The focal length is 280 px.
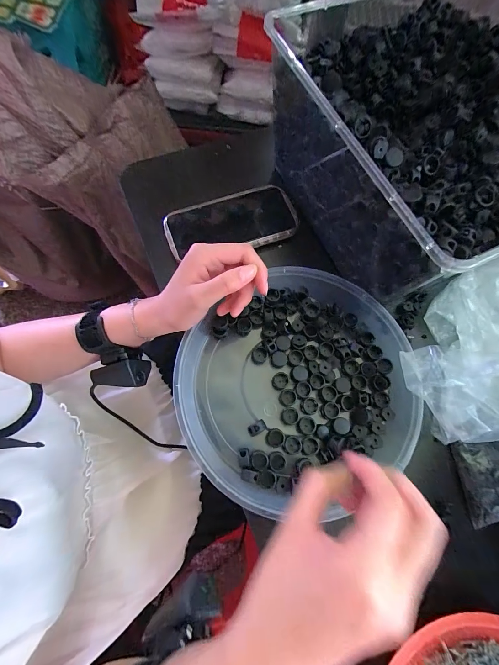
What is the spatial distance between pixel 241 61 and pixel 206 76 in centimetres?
9.2

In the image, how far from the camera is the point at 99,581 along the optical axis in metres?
0.296

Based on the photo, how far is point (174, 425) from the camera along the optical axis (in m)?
0.468

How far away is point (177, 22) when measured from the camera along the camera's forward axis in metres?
0.593

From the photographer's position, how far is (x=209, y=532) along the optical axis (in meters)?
0.465

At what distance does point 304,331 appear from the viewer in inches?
12.31

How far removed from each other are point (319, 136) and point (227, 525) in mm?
563

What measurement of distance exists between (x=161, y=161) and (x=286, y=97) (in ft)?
0.621

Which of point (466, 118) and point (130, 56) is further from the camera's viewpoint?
point (130, 56)

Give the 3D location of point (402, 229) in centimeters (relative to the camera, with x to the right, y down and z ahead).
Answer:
(12.3, -8.3, 22.6)

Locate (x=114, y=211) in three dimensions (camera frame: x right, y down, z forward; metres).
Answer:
(-0.279, -0.252, 0.584)

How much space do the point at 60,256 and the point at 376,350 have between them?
0.845 metres

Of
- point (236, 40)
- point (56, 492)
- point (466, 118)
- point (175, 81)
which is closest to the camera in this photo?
point (56, 492)

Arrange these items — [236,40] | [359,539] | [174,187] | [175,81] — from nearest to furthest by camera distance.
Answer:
[359,539] → [174,187] → [236,40] → [175,81]

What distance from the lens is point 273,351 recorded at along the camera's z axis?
29.9 cm

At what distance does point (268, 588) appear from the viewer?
0.158m

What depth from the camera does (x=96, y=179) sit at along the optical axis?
0.520m

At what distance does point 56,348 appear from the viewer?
1.036 feet

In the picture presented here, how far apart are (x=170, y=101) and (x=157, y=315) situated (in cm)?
78.0

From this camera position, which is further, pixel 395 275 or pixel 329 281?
pixel 329 281

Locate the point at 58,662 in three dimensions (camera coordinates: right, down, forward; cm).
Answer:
(-18.3, 31.5, 26.9)

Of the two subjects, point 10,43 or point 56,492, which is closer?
point 56,492

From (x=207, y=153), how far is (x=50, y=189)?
0.281 meters
